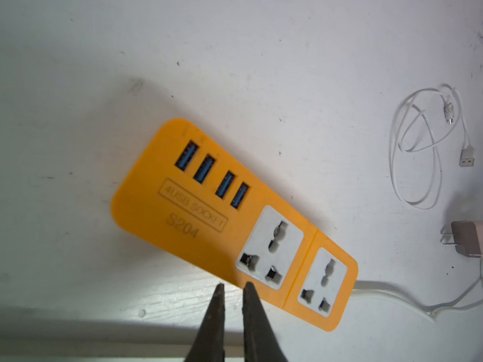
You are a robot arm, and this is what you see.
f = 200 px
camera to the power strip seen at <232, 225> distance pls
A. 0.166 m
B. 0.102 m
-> B. 0.102 m
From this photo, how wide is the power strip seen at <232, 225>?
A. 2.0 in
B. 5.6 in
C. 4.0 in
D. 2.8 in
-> A. 2.0 in
